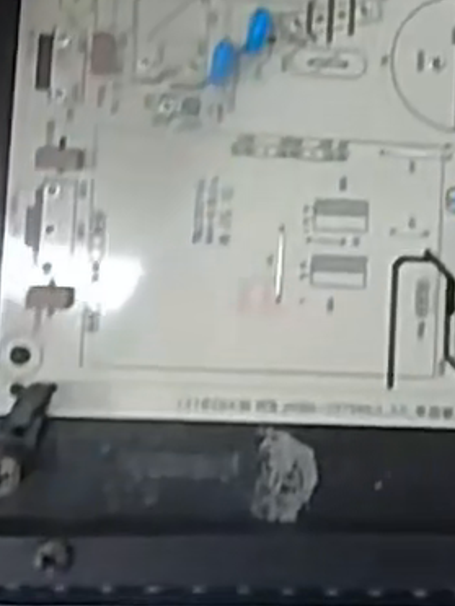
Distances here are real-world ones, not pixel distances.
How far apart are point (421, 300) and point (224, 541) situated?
0.065m

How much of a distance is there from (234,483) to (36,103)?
88 millimetres

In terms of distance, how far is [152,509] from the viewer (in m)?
0.218

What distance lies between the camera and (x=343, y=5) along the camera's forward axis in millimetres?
211

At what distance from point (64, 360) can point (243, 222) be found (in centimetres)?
4.6

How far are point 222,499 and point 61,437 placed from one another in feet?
0.116

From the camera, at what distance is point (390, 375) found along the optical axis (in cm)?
21.7

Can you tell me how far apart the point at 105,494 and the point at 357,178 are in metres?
0.083

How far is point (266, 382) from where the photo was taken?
0.217 m

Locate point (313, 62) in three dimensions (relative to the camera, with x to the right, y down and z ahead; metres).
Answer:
(0.018, -0.051, 0.212)

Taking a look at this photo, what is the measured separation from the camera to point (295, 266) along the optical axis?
215mm

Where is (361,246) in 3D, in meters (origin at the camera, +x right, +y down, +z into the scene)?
(0.028, -0.012, 0.216)

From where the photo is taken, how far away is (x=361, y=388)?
0.714 feet

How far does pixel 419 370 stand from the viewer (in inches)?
8.57

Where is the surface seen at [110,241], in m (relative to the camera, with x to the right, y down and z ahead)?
(-0.024, -0.013, 0.213)

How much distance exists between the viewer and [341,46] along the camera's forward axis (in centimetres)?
21.2

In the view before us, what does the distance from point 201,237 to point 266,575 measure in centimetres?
7.2

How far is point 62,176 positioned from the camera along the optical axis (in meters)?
0.211
